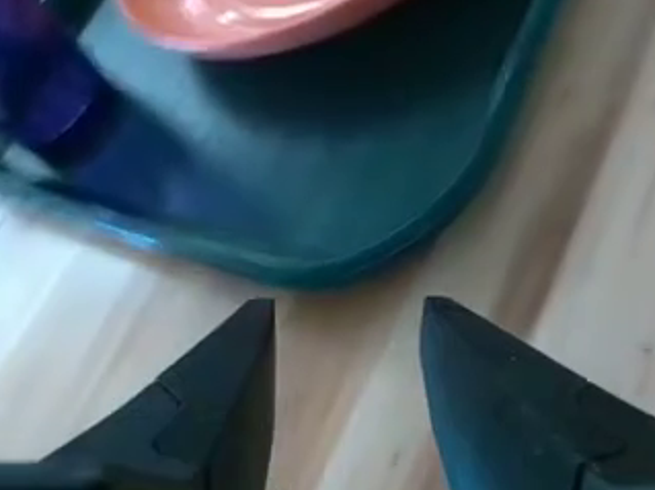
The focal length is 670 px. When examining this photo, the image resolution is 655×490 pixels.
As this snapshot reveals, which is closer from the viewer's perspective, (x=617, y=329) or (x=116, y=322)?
(x=617, y=329)

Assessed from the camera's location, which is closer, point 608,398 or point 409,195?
point 608,398

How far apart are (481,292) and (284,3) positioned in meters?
0.198

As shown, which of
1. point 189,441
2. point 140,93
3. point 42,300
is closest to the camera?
point 189,441

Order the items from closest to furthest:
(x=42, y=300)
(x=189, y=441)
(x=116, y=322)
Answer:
1. (x=189, y=441)
2. (x=116, y=322)
3. (x=42, y=300)

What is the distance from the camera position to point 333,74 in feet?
0.999

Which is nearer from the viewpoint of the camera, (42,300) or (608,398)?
(608,398)

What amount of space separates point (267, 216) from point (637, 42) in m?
0.155

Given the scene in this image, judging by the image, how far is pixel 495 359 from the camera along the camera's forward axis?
0.083m

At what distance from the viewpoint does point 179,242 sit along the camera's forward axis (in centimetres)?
26.7

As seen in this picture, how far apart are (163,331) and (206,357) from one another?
0.205 m

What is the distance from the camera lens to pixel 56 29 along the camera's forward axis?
0.350 m

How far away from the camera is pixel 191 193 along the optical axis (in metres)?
0.308

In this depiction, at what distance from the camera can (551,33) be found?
0.851ft

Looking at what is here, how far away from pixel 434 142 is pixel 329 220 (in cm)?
5.1

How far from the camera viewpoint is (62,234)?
1.120 ft

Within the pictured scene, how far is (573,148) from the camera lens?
0.760 feet

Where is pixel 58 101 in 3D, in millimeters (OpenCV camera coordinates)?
(-150, -80, 359)

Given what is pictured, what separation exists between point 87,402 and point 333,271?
0.128 m

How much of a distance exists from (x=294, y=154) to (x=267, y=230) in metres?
0.038

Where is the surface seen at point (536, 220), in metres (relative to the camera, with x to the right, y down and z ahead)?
(0.070, -0.008, 0.225)

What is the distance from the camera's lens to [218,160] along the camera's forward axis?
31.1 cm

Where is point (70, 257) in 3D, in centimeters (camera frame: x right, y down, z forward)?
(-12.9, 0.6, 32.9)
